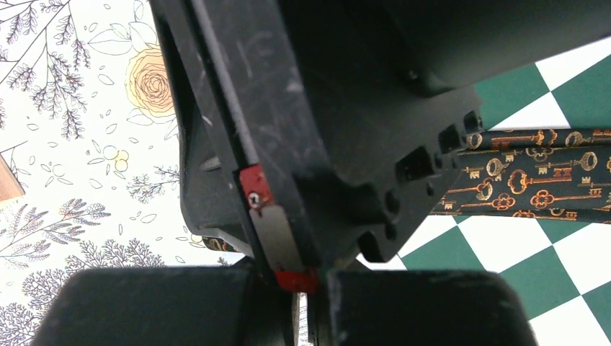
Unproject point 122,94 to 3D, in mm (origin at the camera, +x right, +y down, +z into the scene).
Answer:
(-107, -47, 177)

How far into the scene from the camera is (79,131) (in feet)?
0.601

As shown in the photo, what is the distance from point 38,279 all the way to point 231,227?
0.650 ft

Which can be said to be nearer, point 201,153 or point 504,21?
point 504,21

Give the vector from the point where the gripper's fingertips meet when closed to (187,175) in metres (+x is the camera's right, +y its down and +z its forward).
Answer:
(-0.039, -0.019, -0.044)

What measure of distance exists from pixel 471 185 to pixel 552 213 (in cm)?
5.0

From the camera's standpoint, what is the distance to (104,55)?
0.174 metres

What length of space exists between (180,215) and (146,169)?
0.034 metres

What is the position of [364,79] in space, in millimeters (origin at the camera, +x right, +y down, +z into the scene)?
(8, -14, 45)

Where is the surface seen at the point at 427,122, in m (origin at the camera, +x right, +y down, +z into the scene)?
(0.024, -0.011, 0.061)

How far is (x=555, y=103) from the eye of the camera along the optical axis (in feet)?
0.518

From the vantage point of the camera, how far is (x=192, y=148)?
0.097m

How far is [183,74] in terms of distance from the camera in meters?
0.081

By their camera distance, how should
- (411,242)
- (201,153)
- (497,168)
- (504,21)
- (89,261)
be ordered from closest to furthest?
(504,21)
(201,153)
(497,168)
(411,242)
(89,261)

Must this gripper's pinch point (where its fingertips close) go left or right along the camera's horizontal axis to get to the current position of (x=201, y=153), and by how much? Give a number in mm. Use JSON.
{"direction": "left", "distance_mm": 30}

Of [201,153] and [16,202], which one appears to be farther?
[16,202]

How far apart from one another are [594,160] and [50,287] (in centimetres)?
32.7

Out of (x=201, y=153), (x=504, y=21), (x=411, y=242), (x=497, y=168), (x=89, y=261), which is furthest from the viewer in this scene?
(x=89, y=261)

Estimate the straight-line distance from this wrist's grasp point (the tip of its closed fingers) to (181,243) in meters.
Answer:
0.089

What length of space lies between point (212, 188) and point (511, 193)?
0.147 m

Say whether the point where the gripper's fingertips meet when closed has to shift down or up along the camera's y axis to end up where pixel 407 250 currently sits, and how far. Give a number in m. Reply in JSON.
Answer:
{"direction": "down", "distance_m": 0.024}

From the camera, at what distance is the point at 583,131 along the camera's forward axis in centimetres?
15.5

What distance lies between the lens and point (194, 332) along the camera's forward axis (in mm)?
30

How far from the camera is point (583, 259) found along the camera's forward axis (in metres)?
0.171

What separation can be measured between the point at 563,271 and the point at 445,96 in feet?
0.563

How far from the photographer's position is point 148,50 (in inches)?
6.75
